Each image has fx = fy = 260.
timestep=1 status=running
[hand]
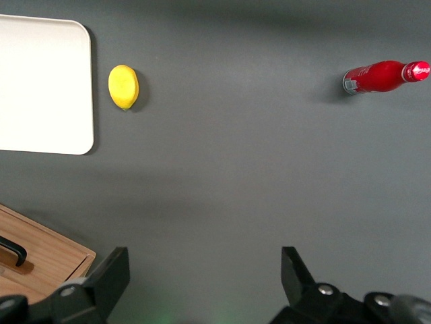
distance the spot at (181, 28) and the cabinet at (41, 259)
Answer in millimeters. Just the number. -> 552
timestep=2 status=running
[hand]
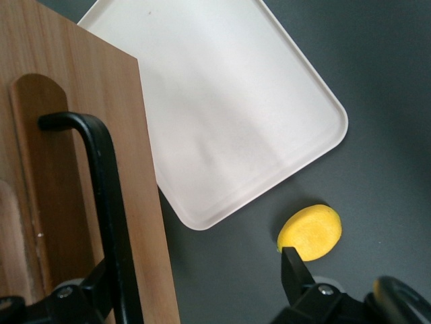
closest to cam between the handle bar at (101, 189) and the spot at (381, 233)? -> handle bar at (101, 189)
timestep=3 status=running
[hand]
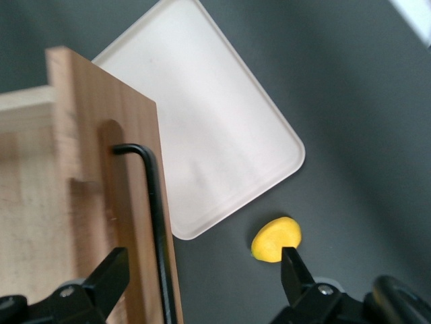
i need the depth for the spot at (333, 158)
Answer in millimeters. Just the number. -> 415
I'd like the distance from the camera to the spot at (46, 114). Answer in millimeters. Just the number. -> 217
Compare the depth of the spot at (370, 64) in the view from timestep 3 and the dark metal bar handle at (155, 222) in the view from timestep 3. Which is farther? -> spot at (370, 64) in the view from timestep 3
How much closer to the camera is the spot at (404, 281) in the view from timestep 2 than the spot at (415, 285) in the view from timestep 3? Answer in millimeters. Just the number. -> 69
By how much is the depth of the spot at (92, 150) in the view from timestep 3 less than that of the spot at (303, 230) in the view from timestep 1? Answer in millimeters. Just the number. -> 463
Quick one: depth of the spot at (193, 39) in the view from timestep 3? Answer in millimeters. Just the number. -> 463
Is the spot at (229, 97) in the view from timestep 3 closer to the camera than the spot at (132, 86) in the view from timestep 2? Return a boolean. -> false
